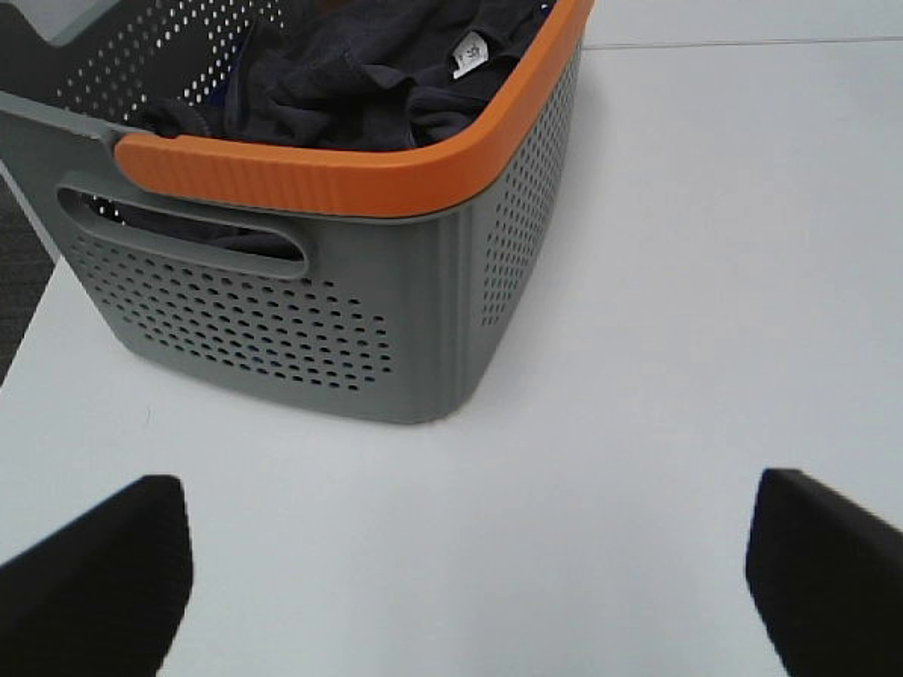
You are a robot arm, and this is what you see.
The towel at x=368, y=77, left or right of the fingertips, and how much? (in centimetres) left: 5.9 centimetres
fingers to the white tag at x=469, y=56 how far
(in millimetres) around 431 millimetres
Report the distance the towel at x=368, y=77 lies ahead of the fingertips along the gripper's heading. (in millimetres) around 410 millimetres
